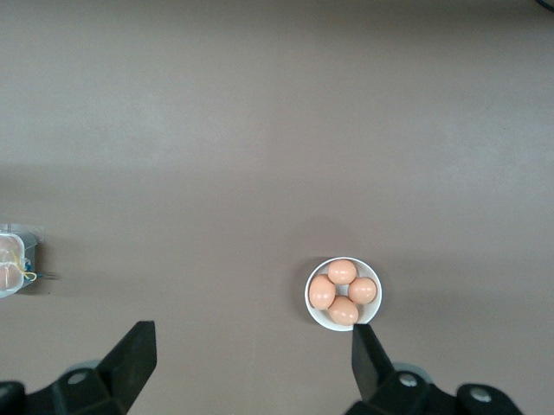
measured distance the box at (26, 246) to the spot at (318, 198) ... 49.3 centimeters
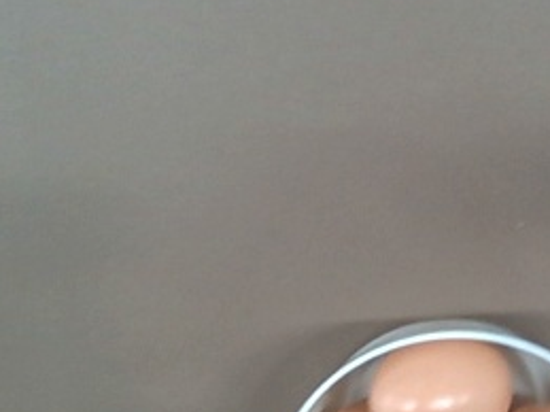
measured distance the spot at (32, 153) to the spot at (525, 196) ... 16.8 centimeters
